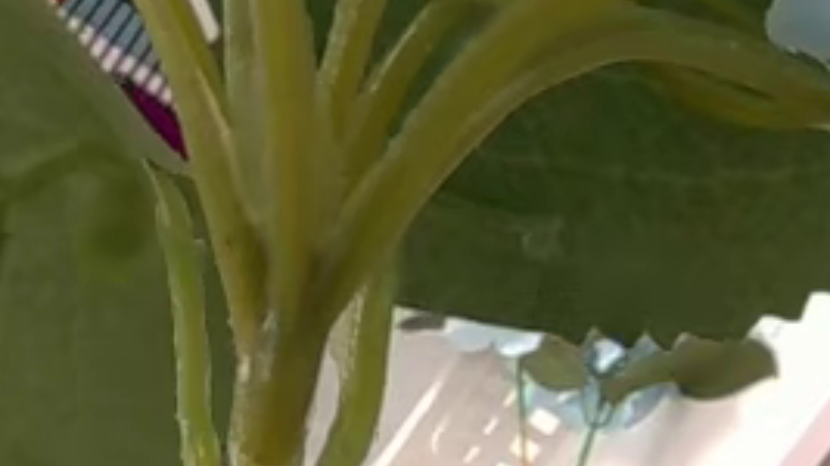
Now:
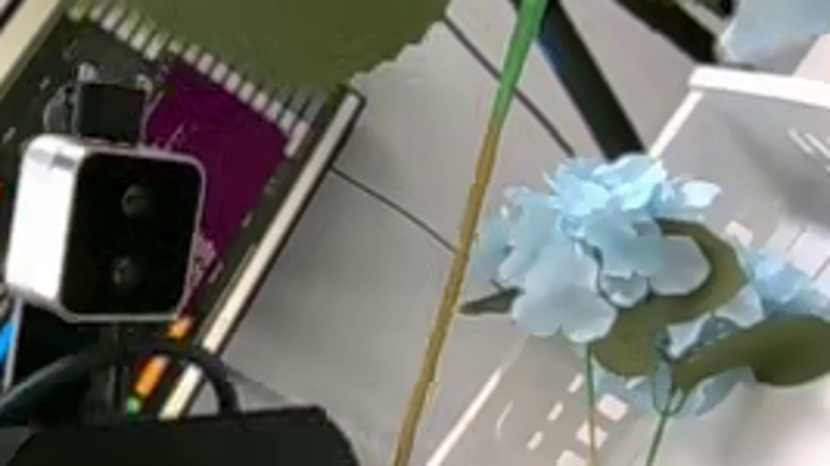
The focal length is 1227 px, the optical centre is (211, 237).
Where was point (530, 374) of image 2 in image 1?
[464, 390]
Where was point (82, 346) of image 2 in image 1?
moved
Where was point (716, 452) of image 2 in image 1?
[642, 462]
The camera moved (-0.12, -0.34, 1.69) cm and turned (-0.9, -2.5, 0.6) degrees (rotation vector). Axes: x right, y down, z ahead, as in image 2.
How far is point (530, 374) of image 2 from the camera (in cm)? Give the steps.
Same point in image 1: (464, 390)
Lens distortion: small
Corrected for the turn = (464, 390) rotated by (0.9, 2.5, -0.6) degrees = (521, 369)
Parallax in x = 521 - 530 = -9 px, too small to triangulate
Depth ≈ 87.4 cm
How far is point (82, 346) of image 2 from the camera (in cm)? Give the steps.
Same point in image 1: it moved, so can't triangulate
Depth ≈ 30.9 cm
